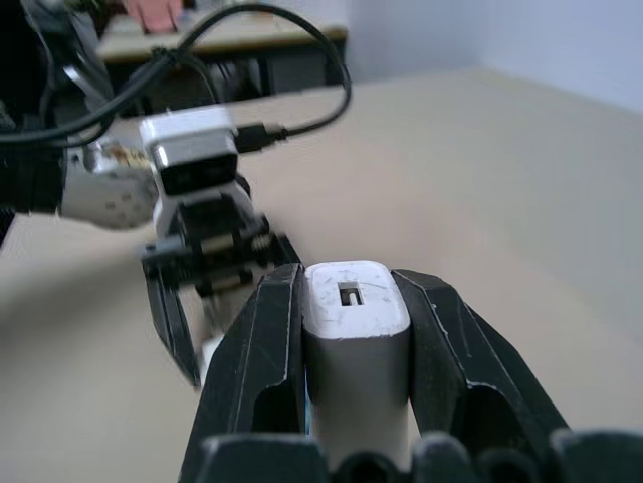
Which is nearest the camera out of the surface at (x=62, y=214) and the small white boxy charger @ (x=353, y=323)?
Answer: The small white boxy charger @ (x=353, y=323).
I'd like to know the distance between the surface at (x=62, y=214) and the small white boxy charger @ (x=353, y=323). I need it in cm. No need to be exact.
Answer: 29cm.
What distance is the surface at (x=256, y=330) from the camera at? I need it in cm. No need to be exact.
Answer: 7cm.
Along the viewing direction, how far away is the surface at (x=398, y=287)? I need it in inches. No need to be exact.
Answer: 4in.
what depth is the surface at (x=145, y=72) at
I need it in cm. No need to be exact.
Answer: 22cm.
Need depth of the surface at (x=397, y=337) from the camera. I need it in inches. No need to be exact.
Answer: 3in.
